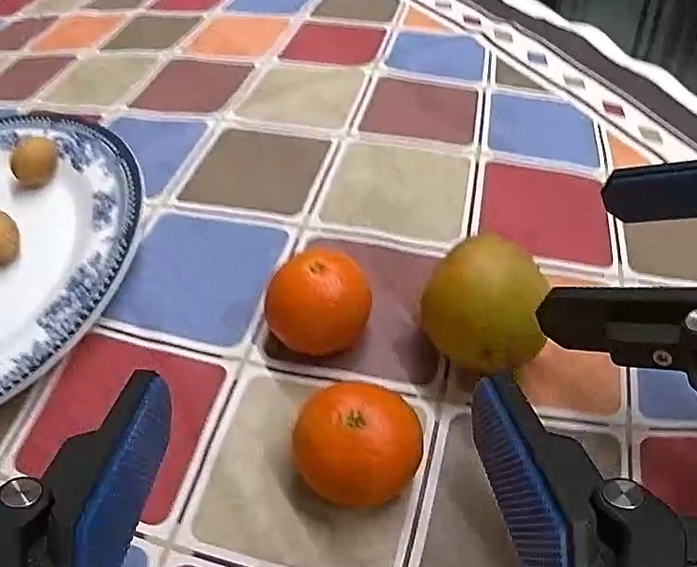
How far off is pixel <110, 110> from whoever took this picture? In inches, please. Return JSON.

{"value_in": 13.3}

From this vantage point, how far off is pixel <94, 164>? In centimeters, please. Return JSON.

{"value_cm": 28.3}

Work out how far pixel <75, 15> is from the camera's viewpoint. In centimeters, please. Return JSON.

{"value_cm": 44.7}

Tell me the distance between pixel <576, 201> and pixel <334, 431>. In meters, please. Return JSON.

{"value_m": 0.188}

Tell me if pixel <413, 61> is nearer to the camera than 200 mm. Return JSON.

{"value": false}

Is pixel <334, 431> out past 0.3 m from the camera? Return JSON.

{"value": false}

